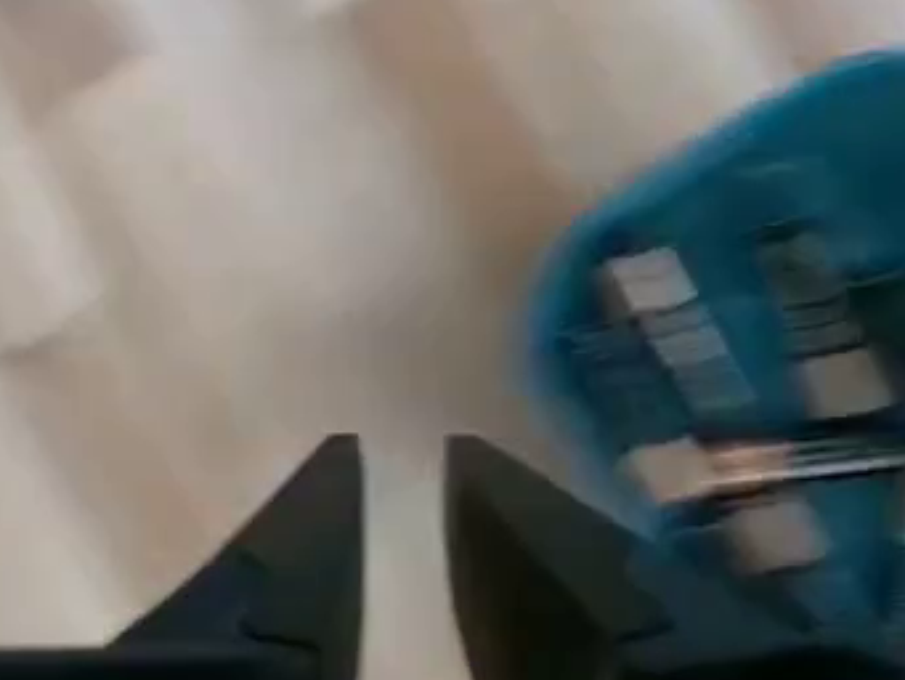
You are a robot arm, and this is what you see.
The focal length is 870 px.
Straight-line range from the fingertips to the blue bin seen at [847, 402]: 155 mm.
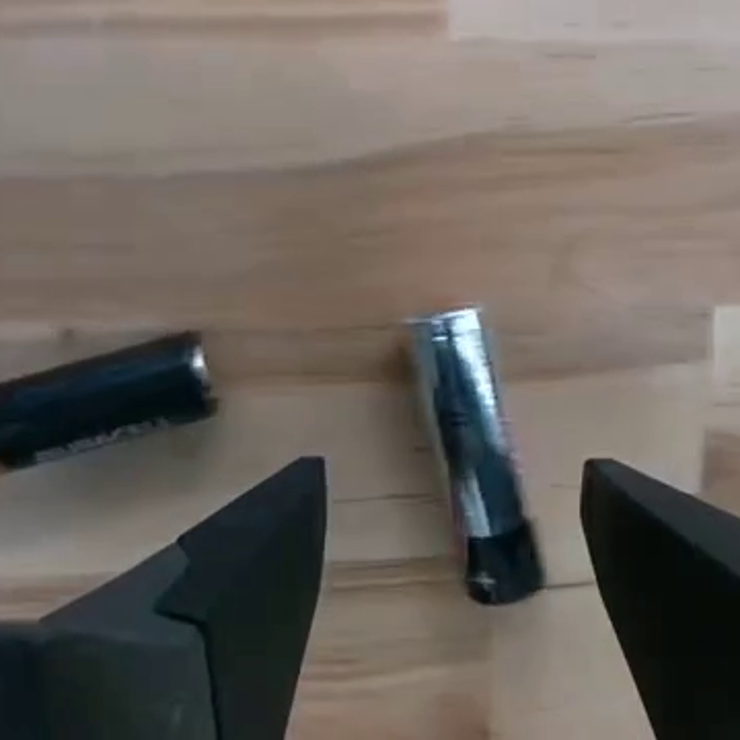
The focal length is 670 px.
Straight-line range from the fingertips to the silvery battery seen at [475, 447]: 8 mm.
